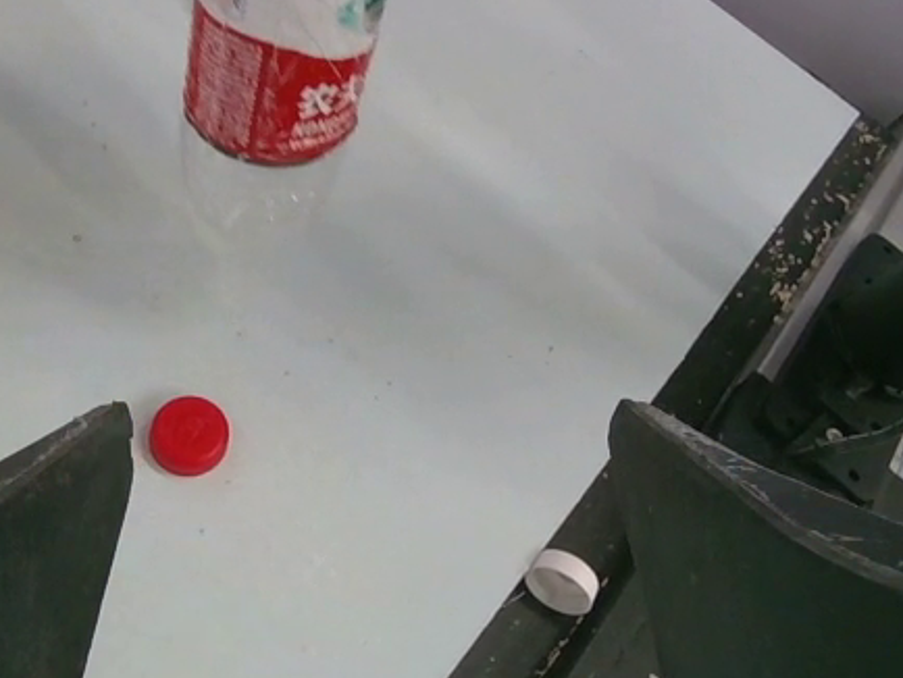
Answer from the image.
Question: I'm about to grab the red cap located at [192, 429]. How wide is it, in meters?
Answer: about 0.031 m

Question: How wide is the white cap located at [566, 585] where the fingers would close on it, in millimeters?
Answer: about 30 mm

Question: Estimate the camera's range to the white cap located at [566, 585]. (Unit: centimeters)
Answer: about 34.1 cm

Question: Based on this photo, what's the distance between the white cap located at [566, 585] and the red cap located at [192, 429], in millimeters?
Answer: about 169 mm

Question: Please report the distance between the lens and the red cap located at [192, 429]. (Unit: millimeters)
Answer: about 328 mm

